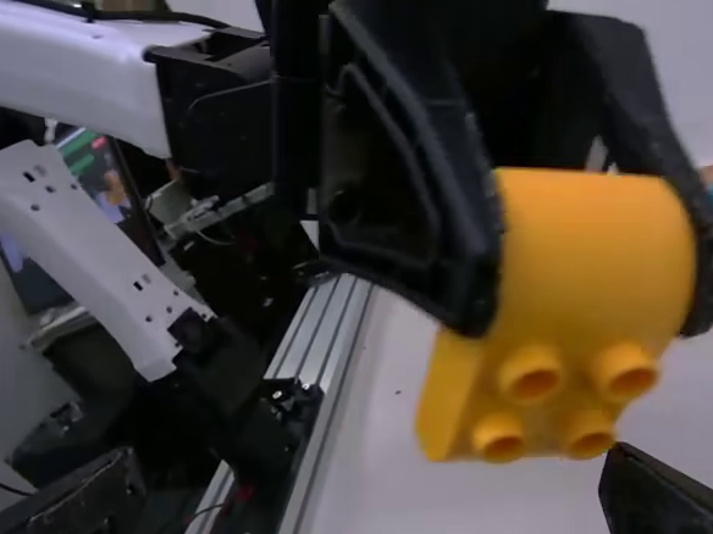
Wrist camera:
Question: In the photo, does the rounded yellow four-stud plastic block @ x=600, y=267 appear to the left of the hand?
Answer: No.

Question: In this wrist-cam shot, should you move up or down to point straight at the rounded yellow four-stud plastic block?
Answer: up

